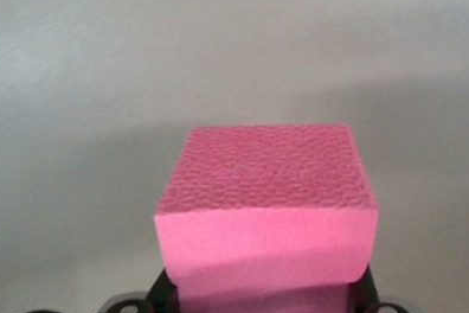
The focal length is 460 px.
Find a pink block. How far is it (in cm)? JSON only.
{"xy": [267, 209], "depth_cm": 11.8}
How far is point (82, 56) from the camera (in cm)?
29.2
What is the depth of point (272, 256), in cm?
12.3
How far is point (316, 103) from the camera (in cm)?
31.1
